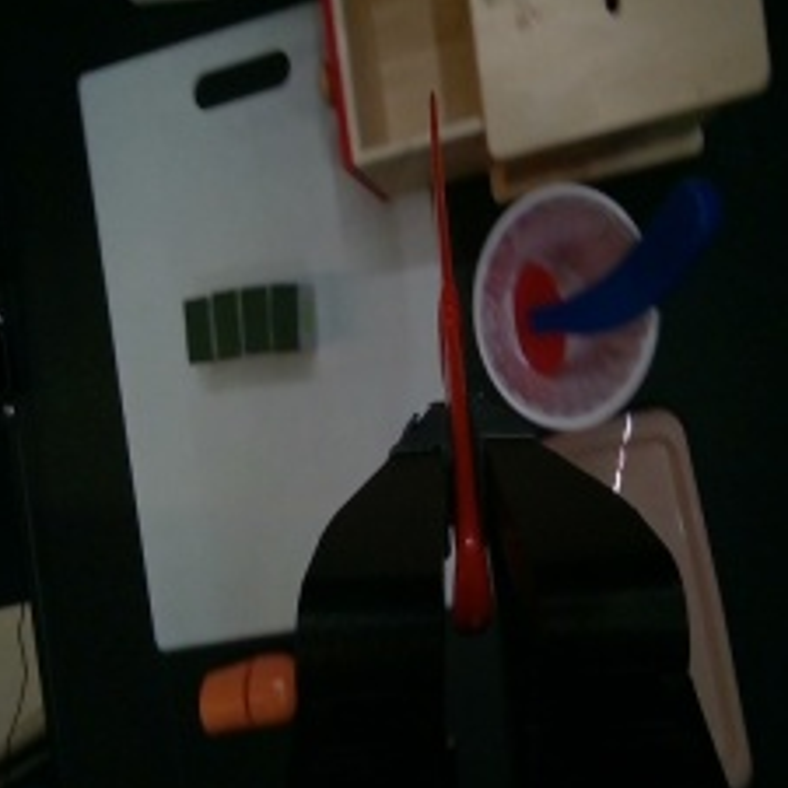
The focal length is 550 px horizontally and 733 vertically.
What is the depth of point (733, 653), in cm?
39.0
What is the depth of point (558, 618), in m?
0.071
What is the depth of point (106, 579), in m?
0.442
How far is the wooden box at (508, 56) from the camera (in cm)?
30.8
